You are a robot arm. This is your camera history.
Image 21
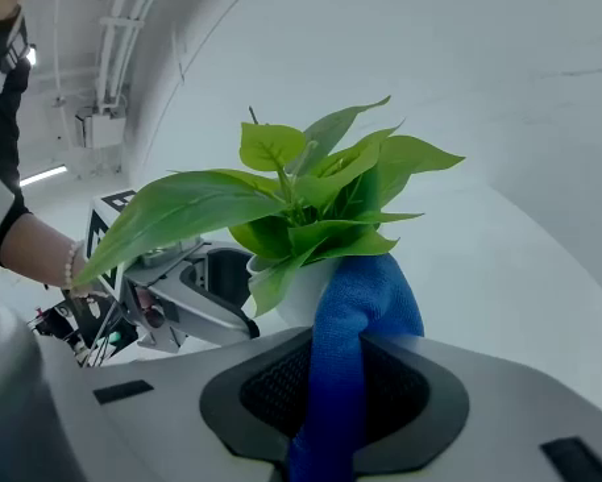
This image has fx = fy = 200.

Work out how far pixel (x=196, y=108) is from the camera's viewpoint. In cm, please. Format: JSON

{"answer_cm": 122.5}

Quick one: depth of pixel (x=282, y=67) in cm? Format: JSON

{"answer_cm": 70.6}

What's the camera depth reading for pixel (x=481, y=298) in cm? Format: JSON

{"answer_cm": 16.7}

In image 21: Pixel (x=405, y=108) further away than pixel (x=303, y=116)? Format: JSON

{"answer": false}

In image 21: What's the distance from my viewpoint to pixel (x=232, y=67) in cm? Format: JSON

{"answer_cm": 88.4}

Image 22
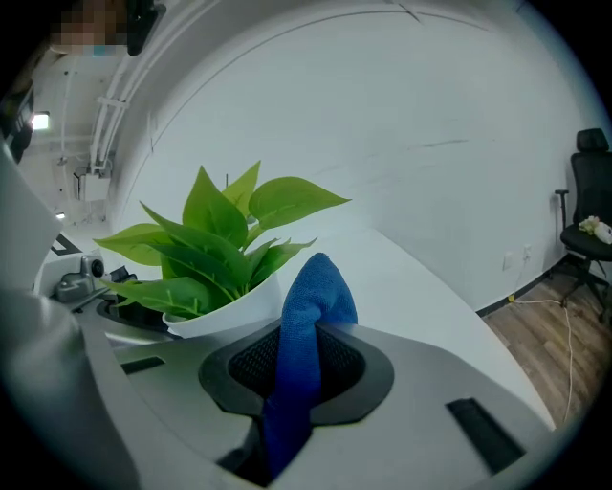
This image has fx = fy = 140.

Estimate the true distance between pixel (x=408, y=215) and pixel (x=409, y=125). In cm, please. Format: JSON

{"answer_cm": 39.4}

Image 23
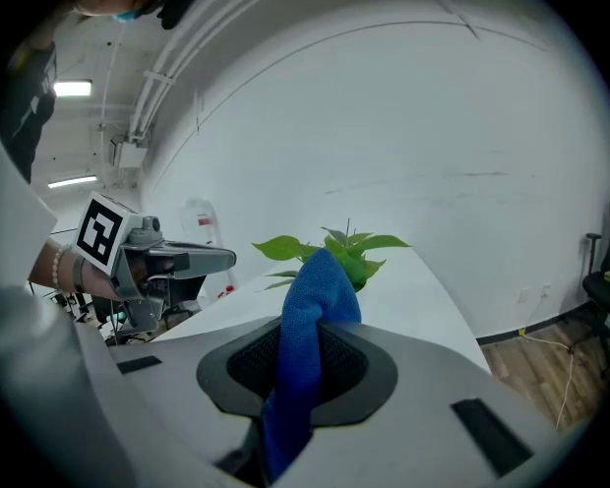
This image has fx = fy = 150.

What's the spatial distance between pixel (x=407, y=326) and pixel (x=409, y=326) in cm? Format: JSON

{"answer_cm": 0.4}

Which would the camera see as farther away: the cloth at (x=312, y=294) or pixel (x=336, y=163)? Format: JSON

{"answer": "pixel (x=336, y=163)"}

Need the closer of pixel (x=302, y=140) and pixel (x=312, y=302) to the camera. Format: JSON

{"answer": "pixel (x=312, y=302)"}

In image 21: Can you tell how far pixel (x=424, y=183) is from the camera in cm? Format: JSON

{"answer_cm": 55.6}

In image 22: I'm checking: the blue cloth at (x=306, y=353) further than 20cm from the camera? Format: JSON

{"answer": false}

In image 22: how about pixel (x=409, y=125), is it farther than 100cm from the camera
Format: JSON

{"answer": false}

